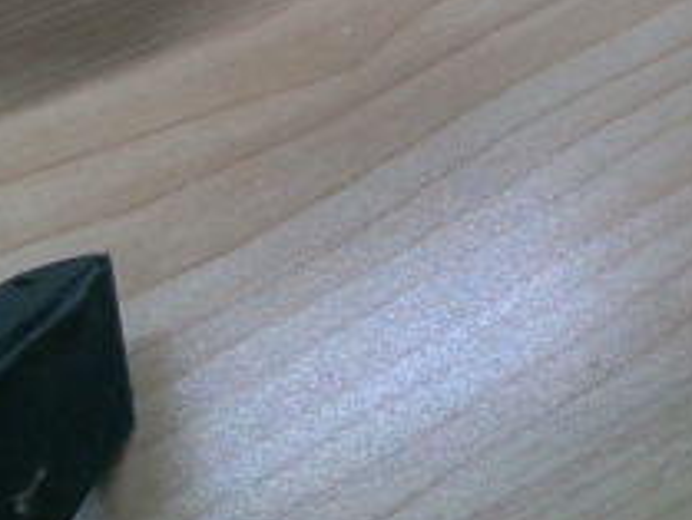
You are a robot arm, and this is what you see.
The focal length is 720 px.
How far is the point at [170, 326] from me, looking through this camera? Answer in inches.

4 in

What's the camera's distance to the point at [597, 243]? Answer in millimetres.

109 mm

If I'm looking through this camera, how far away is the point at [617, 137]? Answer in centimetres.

12 cm

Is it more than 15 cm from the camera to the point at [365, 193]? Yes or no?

no

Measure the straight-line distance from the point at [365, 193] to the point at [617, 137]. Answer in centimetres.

4 cm

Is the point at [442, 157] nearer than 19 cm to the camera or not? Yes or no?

yes

